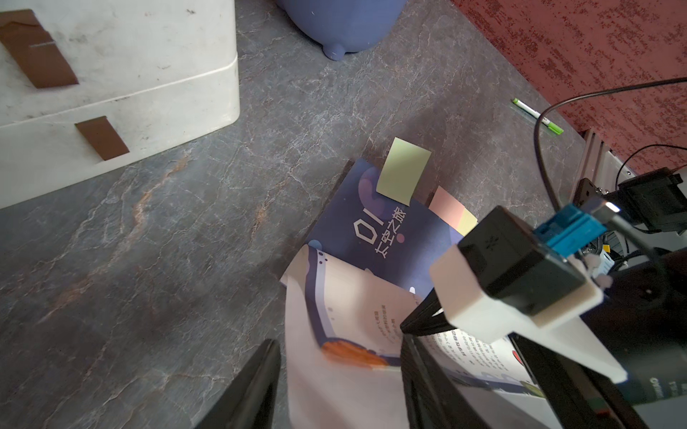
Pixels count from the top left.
Of the two, the pale green sticky note @ <406, 158> and the blue cover @ <399, 260>, which one is farther back? the pale green sticky note
